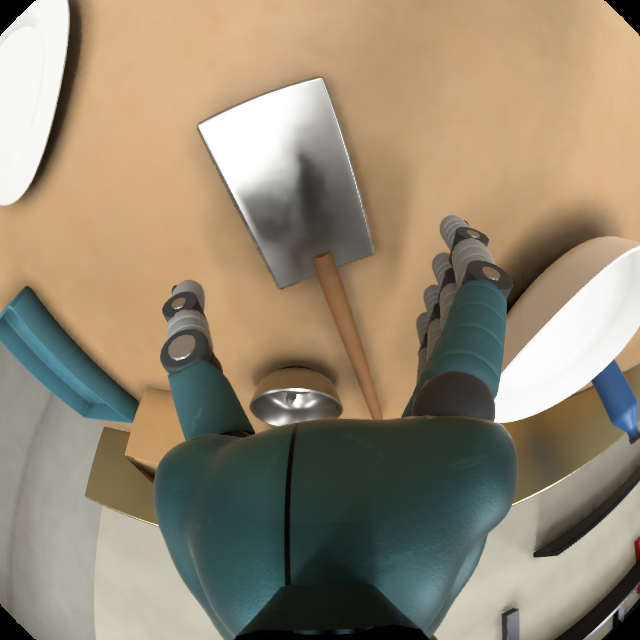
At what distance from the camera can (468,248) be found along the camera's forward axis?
0.087m

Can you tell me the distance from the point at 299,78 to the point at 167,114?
0.098 metres

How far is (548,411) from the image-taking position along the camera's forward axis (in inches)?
21.48

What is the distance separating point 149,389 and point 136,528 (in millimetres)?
1117

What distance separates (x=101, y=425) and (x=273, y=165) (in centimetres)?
246.3

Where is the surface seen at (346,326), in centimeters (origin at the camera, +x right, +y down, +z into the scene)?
(2.6, 0.6, 25.2)

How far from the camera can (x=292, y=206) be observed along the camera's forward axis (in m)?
0.171

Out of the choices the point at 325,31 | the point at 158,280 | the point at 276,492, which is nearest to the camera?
the point at 276,492

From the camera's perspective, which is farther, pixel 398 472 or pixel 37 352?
pixel 37 352

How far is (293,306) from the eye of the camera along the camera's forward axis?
258 mm

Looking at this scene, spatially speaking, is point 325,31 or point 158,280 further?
point 158,280

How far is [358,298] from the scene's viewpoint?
253mm

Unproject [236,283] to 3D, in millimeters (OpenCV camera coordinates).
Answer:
(-79, -35, 235)

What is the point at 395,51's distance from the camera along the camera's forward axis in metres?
0.100

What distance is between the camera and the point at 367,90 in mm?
123

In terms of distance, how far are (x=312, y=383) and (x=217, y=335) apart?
4.86 inches

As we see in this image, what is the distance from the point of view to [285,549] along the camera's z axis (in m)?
0.022

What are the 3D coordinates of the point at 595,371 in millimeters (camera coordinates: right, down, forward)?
(494, 92, 264)

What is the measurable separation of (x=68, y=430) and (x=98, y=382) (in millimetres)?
2371

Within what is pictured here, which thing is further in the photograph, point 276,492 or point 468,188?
point 468,188

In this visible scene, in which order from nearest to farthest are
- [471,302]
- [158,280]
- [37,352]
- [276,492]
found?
[276,492]
[471,302]
[158,280]
[37,352]

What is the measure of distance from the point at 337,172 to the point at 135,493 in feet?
2.589

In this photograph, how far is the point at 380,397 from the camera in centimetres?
39.8
